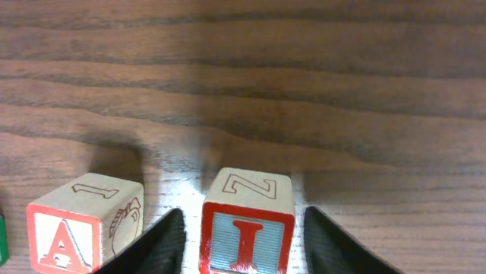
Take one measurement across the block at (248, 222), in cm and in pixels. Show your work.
Real span ~ 2.9 cm
Edges: (202, 219), (293, 225)
Span in pixels = sqrt((293 - 202)**2 + (225 - 219)**2) = 91 px
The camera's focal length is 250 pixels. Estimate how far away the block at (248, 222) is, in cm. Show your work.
Depth = focal length * real span / span in pixels = 250 * 2.9 / 91 = 8.0 cm
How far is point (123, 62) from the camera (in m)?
0.10
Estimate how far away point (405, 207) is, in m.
0.10
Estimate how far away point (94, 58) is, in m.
0.10
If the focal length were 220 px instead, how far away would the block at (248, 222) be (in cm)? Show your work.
Depth = focal length * real span / span in pixels = 220 * 2.9 / 91 = 7.0 cm
